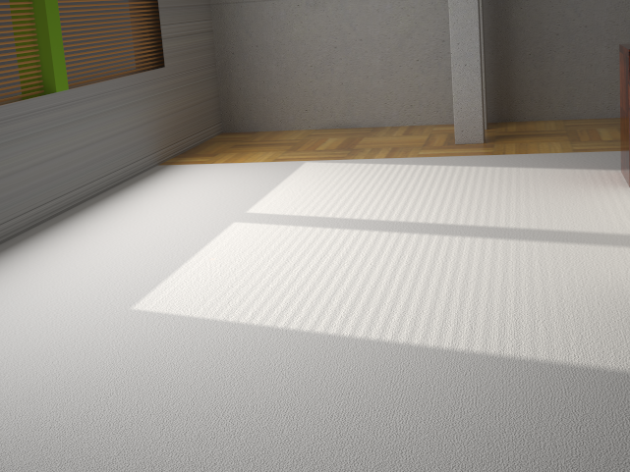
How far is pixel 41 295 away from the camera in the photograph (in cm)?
350

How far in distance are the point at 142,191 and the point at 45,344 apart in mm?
2391

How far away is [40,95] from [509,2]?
12.0 ft

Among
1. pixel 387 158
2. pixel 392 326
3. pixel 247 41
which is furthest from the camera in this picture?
pixel 247 41

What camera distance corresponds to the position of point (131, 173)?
18.8 ft

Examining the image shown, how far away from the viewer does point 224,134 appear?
7.30m

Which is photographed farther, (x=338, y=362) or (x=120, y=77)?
(x=120, y=77)

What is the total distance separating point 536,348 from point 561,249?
1.01m

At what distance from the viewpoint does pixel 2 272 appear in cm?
386

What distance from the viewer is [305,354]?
8.96ft

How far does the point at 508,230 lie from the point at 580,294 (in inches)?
34.5

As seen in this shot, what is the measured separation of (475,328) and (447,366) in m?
0.30

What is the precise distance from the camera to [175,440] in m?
2.28

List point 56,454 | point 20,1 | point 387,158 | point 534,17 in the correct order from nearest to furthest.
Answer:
point 56,454, point 20,1, point 387,158, point 534,17

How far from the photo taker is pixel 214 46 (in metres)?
7.22

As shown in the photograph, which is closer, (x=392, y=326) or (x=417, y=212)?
(x=392, y=326)

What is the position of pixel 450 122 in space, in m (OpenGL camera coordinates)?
(1.10, 0.92, -6.95)

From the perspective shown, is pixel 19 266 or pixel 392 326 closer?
pixel 392 326

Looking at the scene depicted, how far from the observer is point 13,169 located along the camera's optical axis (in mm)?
4417

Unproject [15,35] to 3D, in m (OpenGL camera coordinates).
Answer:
(-1.58, 1.05, -4.54)

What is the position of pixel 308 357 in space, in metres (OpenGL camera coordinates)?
(-0.02, -0.37, -2.70)

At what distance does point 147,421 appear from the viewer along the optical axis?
2390mm

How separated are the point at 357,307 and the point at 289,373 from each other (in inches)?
21.7
